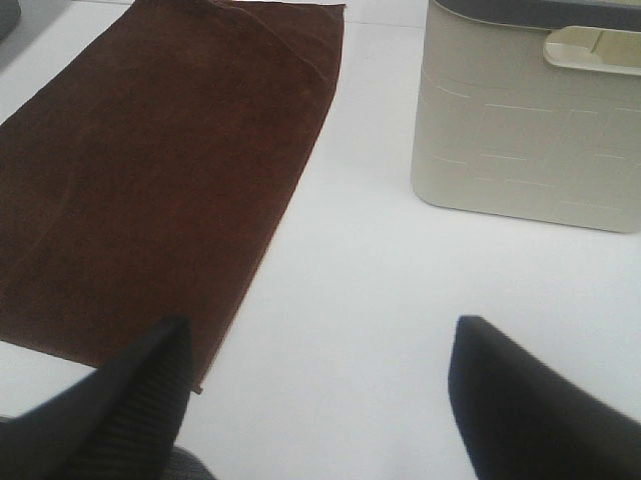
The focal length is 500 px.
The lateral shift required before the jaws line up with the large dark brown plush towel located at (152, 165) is 15.8 cm to the left.
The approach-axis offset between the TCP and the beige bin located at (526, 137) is 27.1 cm.
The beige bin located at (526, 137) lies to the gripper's right.
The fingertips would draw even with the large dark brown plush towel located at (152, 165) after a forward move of 38.7 cm.
